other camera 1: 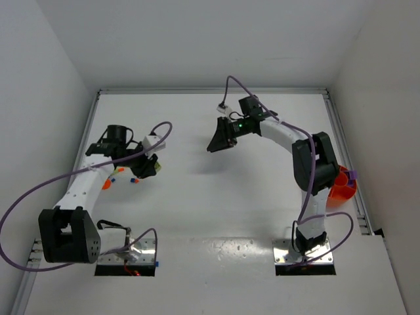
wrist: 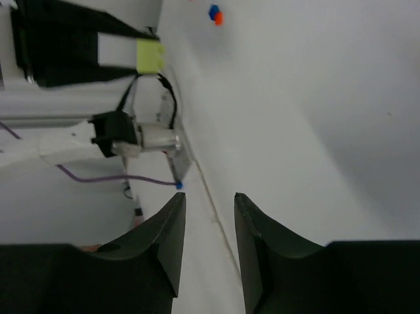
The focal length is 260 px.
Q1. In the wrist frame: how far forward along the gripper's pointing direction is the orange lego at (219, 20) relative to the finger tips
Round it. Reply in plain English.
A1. 0.33 metres forward.

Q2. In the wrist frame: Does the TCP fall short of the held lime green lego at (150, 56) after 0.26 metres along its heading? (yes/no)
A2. No

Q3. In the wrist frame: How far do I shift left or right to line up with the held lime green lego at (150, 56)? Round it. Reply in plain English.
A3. 0.06 metres to the left or so.

